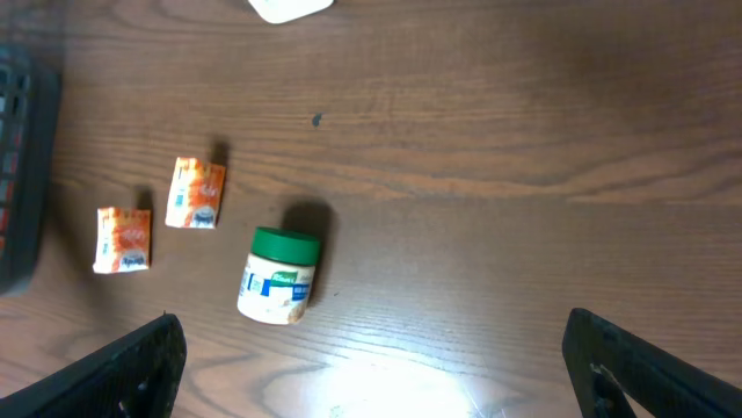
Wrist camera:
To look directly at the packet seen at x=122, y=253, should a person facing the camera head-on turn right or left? right
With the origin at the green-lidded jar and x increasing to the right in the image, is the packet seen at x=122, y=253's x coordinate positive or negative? negative
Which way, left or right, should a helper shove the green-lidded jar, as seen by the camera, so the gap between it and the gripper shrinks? right
